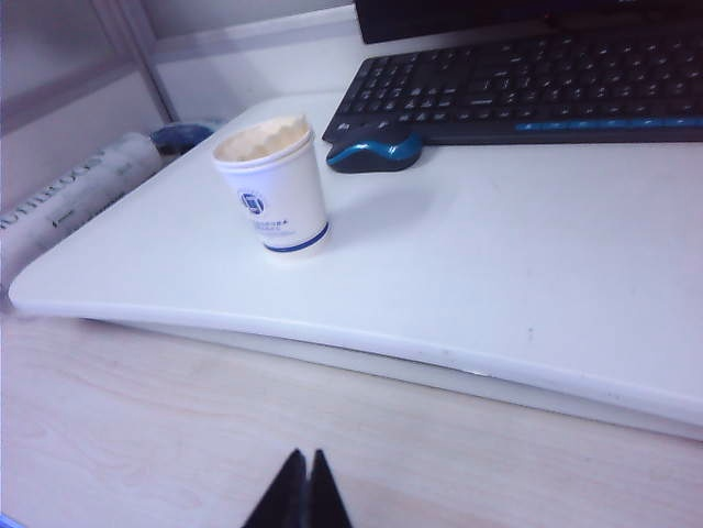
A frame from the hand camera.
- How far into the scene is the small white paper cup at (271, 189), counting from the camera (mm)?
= 345
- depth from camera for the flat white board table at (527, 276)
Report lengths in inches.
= 12.5
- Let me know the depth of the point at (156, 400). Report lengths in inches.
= 15.4
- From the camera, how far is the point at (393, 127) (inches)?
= 18.7
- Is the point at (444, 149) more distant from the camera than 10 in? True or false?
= true
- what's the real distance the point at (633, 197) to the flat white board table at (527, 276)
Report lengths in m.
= 0.111
